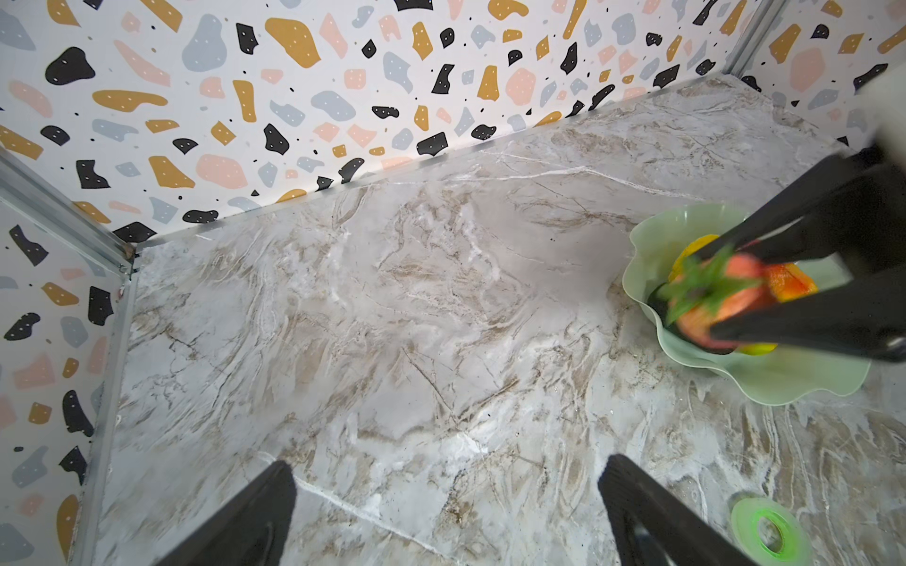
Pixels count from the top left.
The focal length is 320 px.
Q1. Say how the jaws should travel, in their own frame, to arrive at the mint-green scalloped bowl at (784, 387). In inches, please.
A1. 12.3 to the right, then 4.4 down, then 6.3 forward

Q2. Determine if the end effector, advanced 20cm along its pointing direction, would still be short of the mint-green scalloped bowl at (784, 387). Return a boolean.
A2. False

